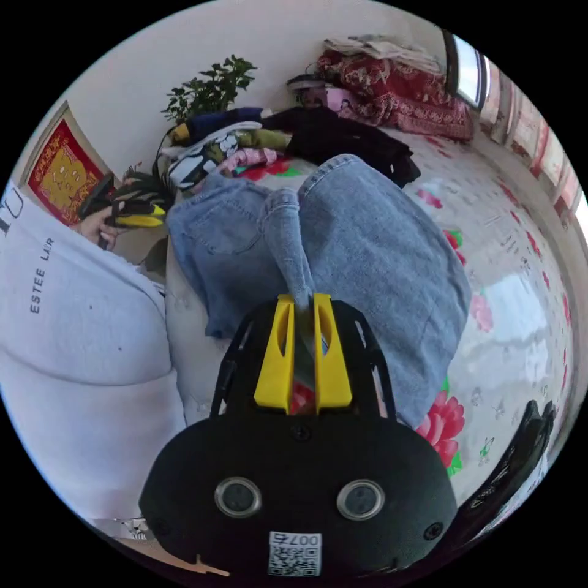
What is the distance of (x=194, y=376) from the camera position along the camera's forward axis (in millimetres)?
255

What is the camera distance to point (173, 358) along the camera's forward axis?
0.891 ft

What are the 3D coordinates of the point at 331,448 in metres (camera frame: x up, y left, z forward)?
(-0.044, -0.011, 0.040)

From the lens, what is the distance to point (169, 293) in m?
0.329

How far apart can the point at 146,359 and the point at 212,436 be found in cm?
27.0

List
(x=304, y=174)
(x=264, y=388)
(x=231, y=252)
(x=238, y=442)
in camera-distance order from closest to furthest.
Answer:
(x=238, y=442) → (x=264, y=388) → (x=231, y=252) → (x=304, y=174)

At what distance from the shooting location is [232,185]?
355 mm

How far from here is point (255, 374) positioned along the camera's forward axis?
6.9 cm

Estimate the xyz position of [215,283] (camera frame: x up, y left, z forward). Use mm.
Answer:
(29, 138, 280)

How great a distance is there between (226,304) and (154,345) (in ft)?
0.513

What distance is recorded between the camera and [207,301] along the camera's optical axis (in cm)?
27.9

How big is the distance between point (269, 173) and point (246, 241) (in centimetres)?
32.7

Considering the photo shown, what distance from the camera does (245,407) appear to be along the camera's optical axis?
2.24 inches

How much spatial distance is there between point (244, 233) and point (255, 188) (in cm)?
14.1

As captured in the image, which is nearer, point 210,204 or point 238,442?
point 238,442

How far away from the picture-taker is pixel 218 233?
319mm

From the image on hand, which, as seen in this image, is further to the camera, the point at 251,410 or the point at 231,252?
the point at 231,252

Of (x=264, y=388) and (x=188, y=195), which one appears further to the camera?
(x=188, y=195)

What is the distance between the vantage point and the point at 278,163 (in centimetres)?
47.5

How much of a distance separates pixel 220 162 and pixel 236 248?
0.359m

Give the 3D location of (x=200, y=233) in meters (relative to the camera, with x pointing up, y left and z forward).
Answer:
(0.142, 0.202, 0.319)

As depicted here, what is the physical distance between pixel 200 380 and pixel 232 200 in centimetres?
37.8

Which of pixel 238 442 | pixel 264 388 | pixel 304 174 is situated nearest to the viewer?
pixel 238 442
